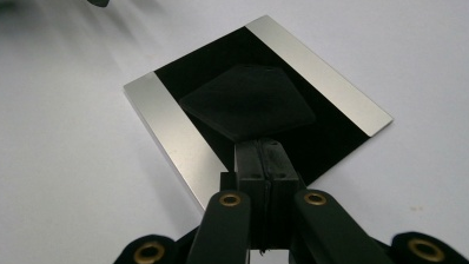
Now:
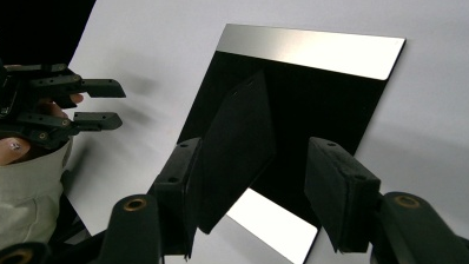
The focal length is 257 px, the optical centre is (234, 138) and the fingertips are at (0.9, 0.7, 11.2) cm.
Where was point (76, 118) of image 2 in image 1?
out of view
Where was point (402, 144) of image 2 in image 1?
[358, 188]
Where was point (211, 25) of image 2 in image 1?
[250, 5]
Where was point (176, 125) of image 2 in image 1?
[162, 56]
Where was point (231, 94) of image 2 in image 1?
[244, 67]
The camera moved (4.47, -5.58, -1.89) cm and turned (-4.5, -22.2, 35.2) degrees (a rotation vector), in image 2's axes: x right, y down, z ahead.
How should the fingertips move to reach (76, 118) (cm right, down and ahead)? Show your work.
In image 1: out of view, so can't triangulate
Depth ≈ 24.7 cm
Right of the camera = (x - centre x) · depth / focal length = (76 - 234) · 24.7 / 257 = -15.2 cm
Down from the camera = (y - centre y) · depth / focal length = (118 - 138) · 24.7 / 257 = -1.9 cm
From the fingertips = (right, down, depth) - fingertips = (-15.2, -1.9, 24.7) - (0.9, 0.7, 11.2) = (-16.1, -2.6, 13.5) cm
Between the fingers? no
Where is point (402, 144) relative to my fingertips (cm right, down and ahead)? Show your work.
In image 1: (358, 188)
Lens distortion: small
Without the rotation = (358, 188) rotated by (4.5, 22.2, -35.2) degrees = (515, 36)
Shift in x = 515 - 402 = 113 px
Pixels from centre = 515 - 234 = 281 px
Depth = (focal length · move right - pixels from centre · move ahead) / shift = (257 · 4.47 - 281 · (-1.89)) / 113 = (1148.79 - (-531.09)) / 113 = 1679.88 / 113 = 14.9 cm
Right of the camera ≈ 9.9 cm
Down from the camera ≈ 0.3 cm
From the fingertips = (right, down, depth) - fingertips = (9.9, 0.3, 14.9) - (0.9, 0.7, 11.2) = (9.0, -0.4, 3.7) cm
Between the fingers? no
